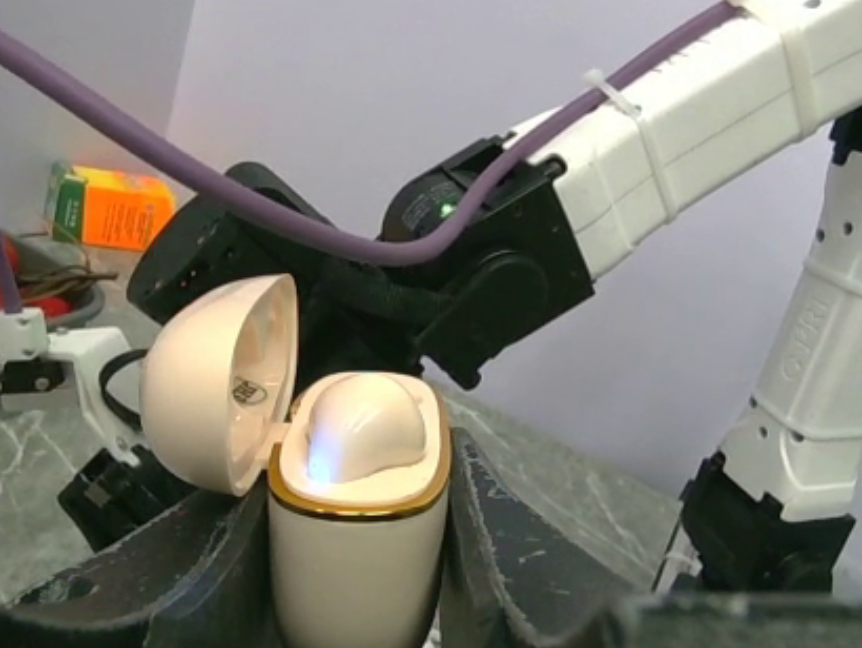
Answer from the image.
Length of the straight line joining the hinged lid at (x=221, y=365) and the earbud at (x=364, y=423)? About 2cm
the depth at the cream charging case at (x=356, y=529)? About 9cm
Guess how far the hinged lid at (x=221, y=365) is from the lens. About 10cm
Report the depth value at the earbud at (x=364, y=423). About 10cm
